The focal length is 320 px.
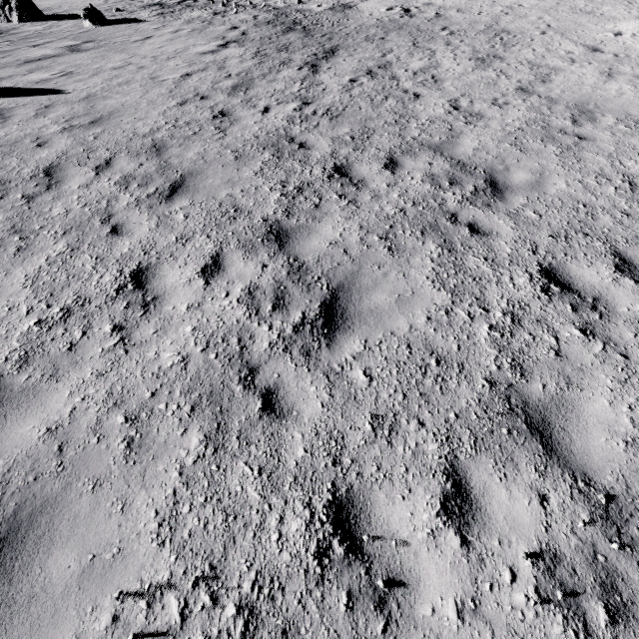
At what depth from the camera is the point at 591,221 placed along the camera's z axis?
5.05m

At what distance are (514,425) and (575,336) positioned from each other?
1.50 meters

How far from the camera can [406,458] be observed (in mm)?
3115

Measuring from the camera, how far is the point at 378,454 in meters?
3.14

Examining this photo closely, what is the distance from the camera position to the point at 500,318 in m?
4.06

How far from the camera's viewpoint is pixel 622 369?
3.56 meters

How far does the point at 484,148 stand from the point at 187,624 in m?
8.43

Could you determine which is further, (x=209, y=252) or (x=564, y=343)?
(x=209, y=252)

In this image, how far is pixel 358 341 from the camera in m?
3.89

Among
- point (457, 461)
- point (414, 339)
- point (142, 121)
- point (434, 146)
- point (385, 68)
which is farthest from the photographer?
point (385, 68)

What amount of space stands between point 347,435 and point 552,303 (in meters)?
3.20

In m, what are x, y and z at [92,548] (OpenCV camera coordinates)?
(-1.96, 1.98, 2.76)

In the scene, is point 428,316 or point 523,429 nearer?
point 523,429

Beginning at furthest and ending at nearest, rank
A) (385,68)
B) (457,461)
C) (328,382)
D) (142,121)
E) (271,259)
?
1. (385,68)
2. (142,121)
3. (271,259)
4. (328,382)
5. (457,461)

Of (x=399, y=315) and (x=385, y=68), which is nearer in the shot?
(x=399, y=315)

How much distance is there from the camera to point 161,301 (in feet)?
14.2

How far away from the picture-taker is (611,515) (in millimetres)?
2791

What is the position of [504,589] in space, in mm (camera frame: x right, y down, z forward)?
(1473, 2148, 2541)

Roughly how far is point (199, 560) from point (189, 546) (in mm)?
145

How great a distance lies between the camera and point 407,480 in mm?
3006

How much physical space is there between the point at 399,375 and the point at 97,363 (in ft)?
11.6

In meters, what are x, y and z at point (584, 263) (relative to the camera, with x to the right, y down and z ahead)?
(3.75, -0.80, 4.52)

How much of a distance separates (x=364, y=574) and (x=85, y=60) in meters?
17.0
